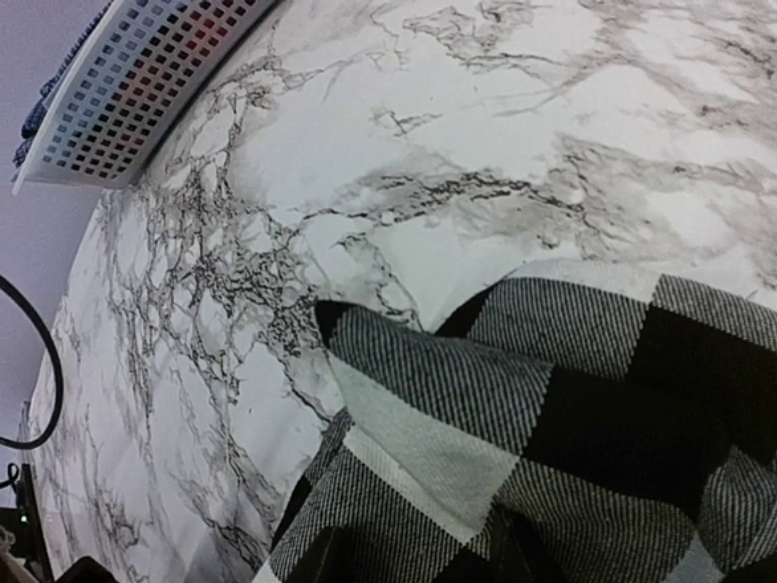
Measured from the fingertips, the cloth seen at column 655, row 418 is 6cm away.
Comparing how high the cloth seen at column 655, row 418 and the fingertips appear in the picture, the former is higher.
